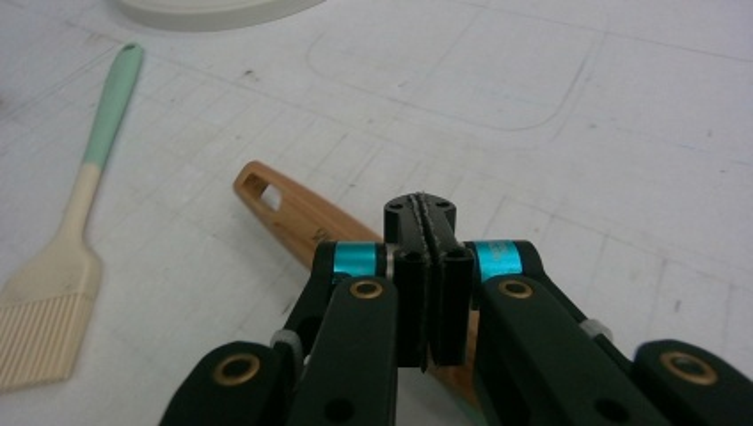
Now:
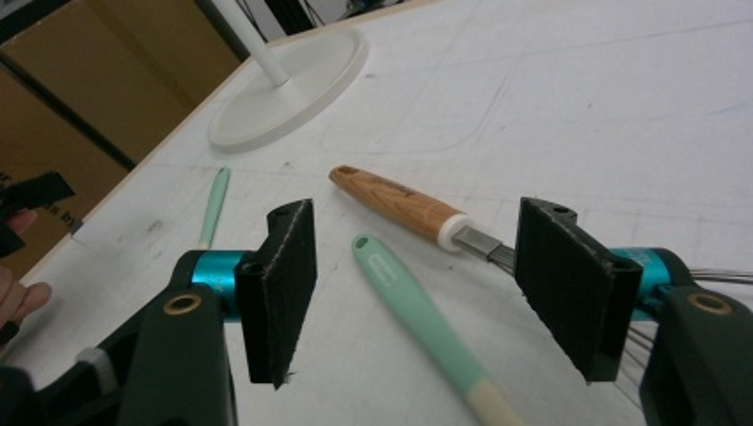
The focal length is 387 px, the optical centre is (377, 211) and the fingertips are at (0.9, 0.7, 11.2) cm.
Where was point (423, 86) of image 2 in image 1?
[467, 26]
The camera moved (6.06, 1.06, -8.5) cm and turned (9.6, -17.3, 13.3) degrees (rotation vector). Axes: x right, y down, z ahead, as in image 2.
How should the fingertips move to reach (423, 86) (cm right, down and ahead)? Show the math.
Same point in image 1: (467, 26)
Lens distortion: small
Without the rotation = (467, 26) rotated by (-9.6, 17.3, -13.3) degrees = (549, 56)
Disparity in x = 549 - 423 = 126 px
Pixels from centre = 549 - 377 = 172 px
Depth = (focal length * move right - pixels from centre * move ahead) / disparity = (387 * 6.06 - 172 * (-8.5)) / 126 = (2345.22 - (-1462)) / 126 = 3807.22 / 126 = 30.2 cm
Right of the camera = (x - centre x) * depth / focal length = (423 - 377) * 30.2 / 387 = 3.6 cm
Down from the camera = (y - centre y) * depth / focal length = (86 - 211) * 30.2 / 387 = -9.8 cm
From the fingertips = (right, down, depth) - fingertips = (3.6, -9.8, 30.2) - (0.9, 0.7, 11.2) = (2.7, -10.5, 19.0) cm
Between the fingers? no
